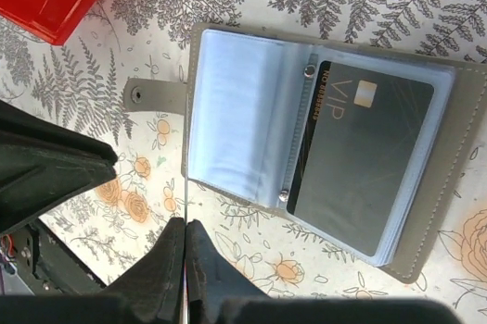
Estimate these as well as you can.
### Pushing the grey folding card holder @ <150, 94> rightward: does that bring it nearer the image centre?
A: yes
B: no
A

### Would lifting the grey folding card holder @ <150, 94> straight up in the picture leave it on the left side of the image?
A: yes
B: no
A

